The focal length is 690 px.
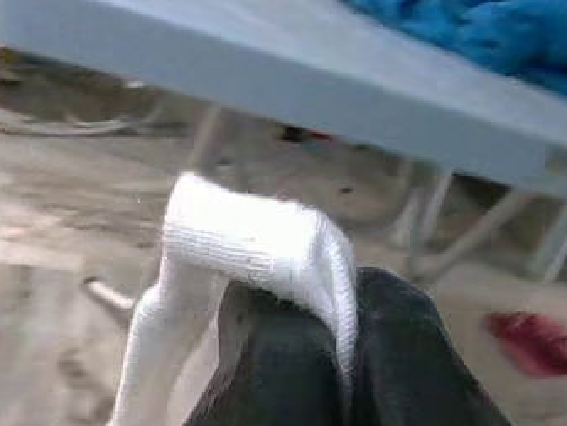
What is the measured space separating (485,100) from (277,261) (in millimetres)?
472

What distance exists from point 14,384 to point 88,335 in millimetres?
176

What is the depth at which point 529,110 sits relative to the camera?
0.53m

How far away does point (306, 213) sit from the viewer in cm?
8.2

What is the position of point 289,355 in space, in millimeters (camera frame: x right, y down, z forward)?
(1, 14, 67)

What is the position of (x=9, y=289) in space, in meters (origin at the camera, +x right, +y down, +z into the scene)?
(-0.509, 0.144, 1.269)

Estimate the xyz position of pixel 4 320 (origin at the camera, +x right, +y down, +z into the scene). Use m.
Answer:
(-0.490, 0.189, 1.196)

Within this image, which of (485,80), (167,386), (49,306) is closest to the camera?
(167,386)

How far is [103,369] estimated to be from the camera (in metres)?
1.16

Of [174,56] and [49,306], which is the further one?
[49,306]

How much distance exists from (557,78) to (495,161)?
18.5cm

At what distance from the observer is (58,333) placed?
121.0cm

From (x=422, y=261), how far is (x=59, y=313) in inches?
26.24

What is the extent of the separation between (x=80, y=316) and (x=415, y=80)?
0.94 metres

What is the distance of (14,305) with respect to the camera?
1.24 metres

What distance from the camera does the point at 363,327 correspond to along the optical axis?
2.80 inches

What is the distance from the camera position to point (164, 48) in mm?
427

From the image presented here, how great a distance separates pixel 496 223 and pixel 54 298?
0.82m

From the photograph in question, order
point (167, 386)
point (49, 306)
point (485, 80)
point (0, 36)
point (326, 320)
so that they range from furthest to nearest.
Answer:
point (49, 306), point (485, 80), point (0, 36), point (167, 386), point (326, 320)

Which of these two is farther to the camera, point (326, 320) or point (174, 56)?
point (174, 56)

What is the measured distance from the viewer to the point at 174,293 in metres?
0.09

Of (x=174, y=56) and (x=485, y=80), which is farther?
(x=485, y=80)

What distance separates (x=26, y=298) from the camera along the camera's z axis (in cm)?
126.3
